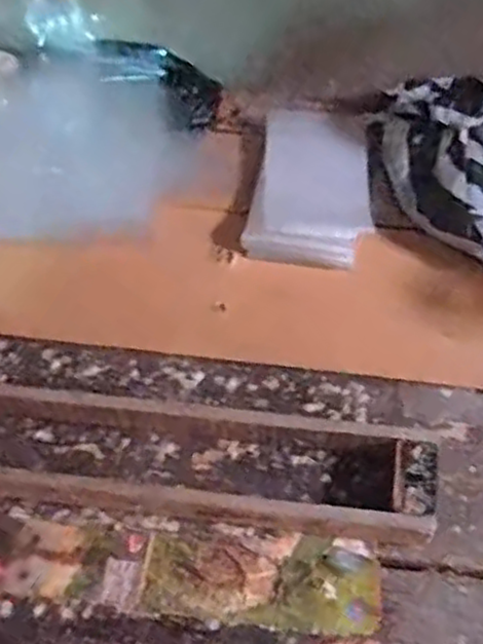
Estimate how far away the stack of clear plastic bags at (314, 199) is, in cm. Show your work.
Edge pixels: (306, 110), (306, 266)
Real size ≈ 16.9 cm
Size in the image = 266 − 110 = 156 px
Focal length ≈ 730 px
Depth = focal length × real size / size in the image = 730 × 16.9 / 156 = 79.1 cm
